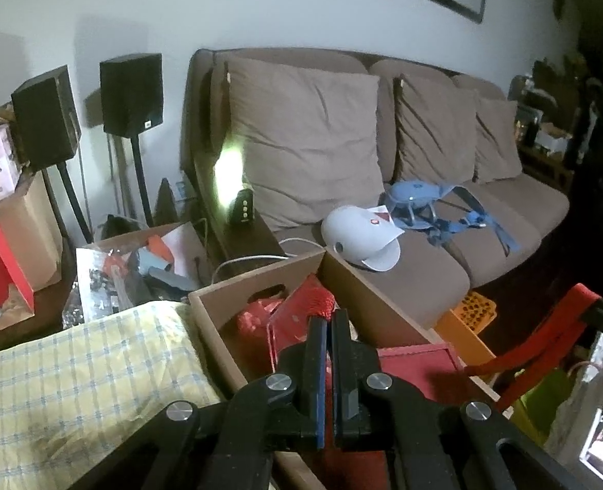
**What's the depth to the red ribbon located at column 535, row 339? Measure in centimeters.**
17.9

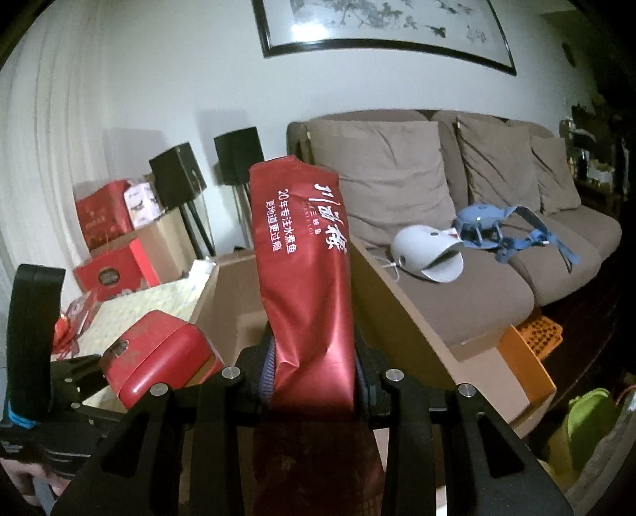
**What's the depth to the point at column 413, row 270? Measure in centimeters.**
62.0

